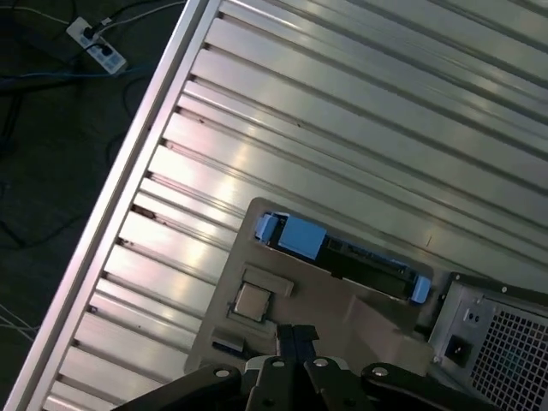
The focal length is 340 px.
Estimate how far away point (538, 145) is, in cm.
38.7
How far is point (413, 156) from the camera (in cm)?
38.3
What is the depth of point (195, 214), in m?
0.376
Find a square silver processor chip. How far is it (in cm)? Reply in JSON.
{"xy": [252, 301], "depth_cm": 35.6}
